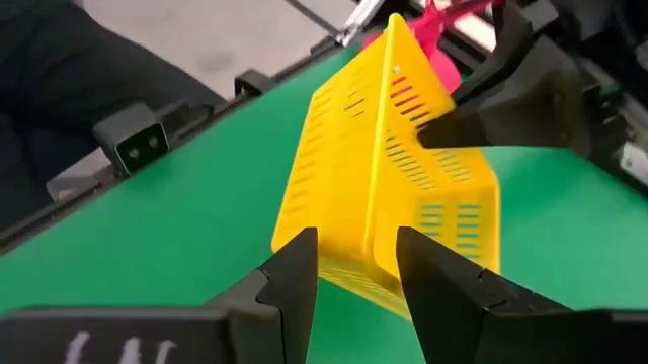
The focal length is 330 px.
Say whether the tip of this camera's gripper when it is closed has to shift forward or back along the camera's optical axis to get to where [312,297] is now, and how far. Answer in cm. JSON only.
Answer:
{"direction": "back", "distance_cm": 2.0}

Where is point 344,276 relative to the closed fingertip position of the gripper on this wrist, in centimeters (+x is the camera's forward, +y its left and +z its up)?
(1.0, 0.4, -1.5)

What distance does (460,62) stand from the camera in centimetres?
48.3

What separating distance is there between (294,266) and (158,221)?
0.238 m

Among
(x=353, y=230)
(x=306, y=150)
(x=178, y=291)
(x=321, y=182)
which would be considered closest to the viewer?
(x=353, y=230)

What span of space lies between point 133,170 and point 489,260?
0.285 metres

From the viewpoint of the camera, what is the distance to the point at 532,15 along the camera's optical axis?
0.491ft

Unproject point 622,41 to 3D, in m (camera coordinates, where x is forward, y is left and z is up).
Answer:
(0.137, -0.124, 0.060)

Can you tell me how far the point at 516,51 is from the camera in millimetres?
155

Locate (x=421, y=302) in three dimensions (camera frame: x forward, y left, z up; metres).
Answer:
(0.085, -0.025, -0.031)

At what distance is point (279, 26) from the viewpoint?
181.6 cm

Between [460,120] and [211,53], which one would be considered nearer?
[460,120]

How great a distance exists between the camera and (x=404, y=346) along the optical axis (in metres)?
0.265

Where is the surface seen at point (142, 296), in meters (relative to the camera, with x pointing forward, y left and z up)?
(0.240, 0.136, -0.083)

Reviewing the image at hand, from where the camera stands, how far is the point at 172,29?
1616mm

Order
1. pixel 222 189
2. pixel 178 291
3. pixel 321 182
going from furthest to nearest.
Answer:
1. pixel 222 189
2. pixel 178 291
3. pixel 321 182

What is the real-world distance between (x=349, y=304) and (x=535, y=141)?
18.4 cm

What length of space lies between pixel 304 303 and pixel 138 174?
0.269 metres

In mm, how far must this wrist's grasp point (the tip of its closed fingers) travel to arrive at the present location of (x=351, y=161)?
32

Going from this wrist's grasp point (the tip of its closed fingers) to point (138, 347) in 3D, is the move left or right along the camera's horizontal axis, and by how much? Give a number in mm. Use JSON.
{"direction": "left", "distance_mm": 31}

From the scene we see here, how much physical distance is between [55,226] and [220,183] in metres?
0.128

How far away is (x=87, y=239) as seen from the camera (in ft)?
0.825

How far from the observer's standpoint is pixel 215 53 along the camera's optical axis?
5.211ft

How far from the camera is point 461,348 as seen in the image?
6.6 cm

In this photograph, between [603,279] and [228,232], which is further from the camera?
[603,279]

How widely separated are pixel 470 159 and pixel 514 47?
3.03 inches
